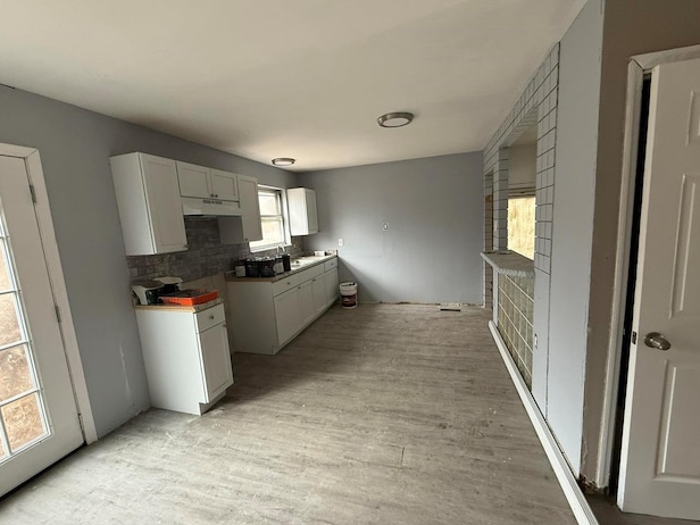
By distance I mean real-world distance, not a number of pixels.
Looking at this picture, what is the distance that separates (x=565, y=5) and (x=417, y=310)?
12.6 ft

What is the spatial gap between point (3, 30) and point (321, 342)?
3.29 metres

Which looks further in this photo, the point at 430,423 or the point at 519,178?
the point at 519,178

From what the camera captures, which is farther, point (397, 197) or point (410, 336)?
point (397, 197)

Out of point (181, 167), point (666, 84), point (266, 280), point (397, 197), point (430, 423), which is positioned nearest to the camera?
point (666, 84)

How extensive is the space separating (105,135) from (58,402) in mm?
1898

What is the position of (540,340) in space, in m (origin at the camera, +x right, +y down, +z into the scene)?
(1.28, 0.52, 1.99)

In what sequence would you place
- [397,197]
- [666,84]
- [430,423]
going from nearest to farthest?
1. [666,84]
2. [430,423]
3. [397,197]

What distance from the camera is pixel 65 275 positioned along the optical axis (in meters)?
2.01

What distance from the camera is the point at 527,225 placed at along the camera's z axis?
16.5 feet

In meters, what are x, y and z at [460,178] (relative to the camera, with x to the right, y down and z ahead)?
(1.67, -1.25, 4.49)

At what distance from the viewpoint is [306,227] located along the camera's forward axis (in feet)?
15.7

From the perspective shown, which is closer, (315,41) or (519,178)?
(315,41)

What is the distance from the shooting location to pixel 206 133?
9.30 feet

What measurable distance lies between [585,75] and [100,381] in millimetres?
3468

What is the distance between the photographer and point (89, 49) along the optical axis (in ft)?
4.84

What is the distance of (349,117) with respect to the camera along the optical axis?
2627mm

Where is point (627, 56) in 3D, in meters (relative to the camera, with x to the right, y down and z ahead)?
(1.12, -0.83, 1.20)

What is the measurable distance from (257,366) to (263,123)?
7.90ft

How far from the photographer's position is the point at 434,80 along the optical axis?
2001mm

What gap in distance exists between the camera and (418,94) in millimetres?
2226

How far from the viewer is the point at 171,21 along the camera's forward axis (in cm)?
131

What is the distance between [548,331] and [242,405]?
7.77ft
